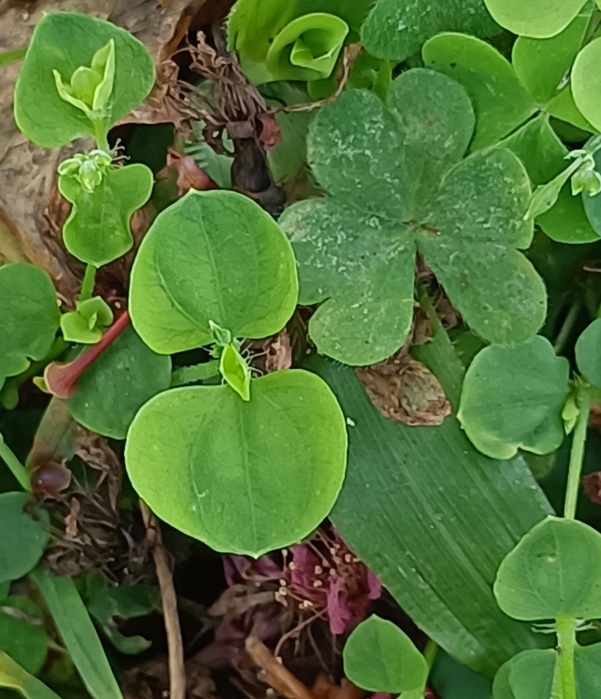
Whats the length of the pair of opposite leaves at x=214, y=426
3.0 centimeters
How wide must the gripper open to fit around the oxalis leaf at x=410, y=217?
2.3 centimeters
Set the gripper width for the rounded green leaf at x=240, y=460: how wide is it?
1.8 centimeters
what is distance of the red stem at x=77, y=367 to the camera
12.5 centimeters
